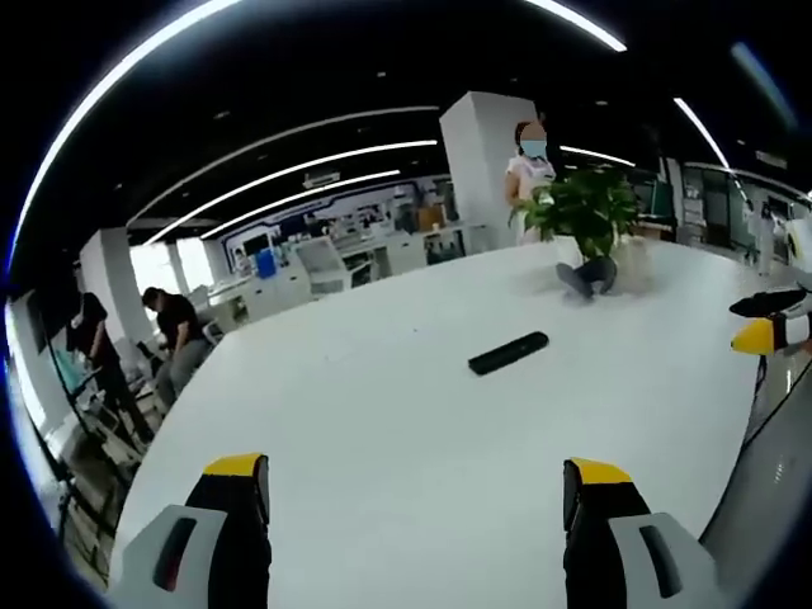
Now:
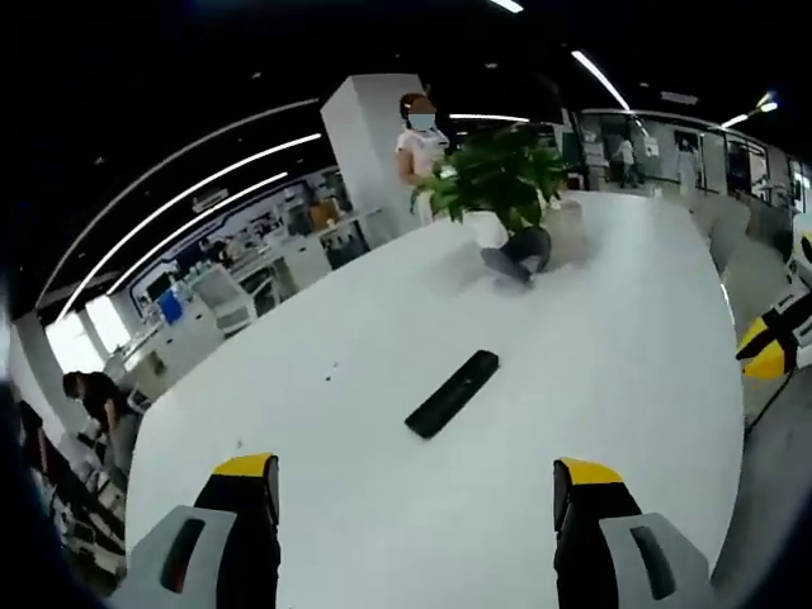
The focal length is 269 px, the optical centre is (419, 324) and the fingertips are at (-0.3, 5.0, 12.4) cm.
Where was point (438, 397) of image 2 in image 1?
[497, 352]
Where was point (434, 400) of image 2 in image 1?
[493, 353]
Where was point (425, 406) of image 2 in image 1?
[484, 356]
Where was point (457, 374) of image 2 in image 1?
[515, 342]
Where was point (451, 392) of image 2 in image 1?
[507, 351]
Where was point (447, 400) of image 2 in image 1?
[502, 355]
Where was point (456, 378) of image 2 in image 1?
[513, 344]
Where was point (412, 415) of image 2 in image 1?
[473, 359]
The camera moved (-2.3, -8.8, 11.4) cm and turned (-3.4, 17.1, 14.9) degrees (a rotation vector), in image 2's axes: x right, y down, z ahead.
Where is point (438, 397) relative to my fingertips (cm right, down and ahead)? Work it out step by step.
In image 1: (497, 352)
Lens distortion: small
Without the rotation = (497, 352) rotated by (3.4, -17.1, -14.9) degrees = (418, 325)
Disparity in y = 325 - 397 = -72 px
Pixels from centre = 325 - 324 = 1 px
Depth = (focal length · move down - pixels from centre · move ahead) / disparity = (269 · (-8.8) - 1 · 11.4) / (-72) = (-2367.2 - 11.4) / (-72) = -2378.6 / (-72) = 33.0 cm
Right of the camera ≈ 2.5 cm
Down from the camera ≈ 9.3 cm
Offset = (right, down, depth) - fingertips = (2.5, 9.3, 33.0) - (-0.3, 5.0, 12.4) = (2.8, 4.3, 20.6) cm
Would the fingertips close on that exact spot? no
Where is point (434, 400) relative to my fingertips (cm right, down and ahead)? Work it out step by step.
In image 1: (493, 353)
Lens distortion: small
Without the rotation = (493, 353) rotated by (3.4, -17.1, -14.9) degrees = (414, 327)
Disparity in y = 327 - 400 = -73 px
Pixels from centre = 327 - 324 = 3 px
Depth = (focal length · move down - pixels from centre · move ahead) / disparity = (269 · (-8.8) - 3 · 11.4) / (-73) = (-2367.2 - 34.2) / (-73) = -2401.4 / (-73) = 32.9 cm
Right of the camera ≈ 1.9 cm
Down from the camera ≈ 9.6 cm
Offset = (right, down, depth) - fingertips = (1.9, 9.6, 32.9) - (-0.3, 5.0, 12.4) = (2.2, 4.6, 20.5) cm
Would the fingertips close on that exact spot? no
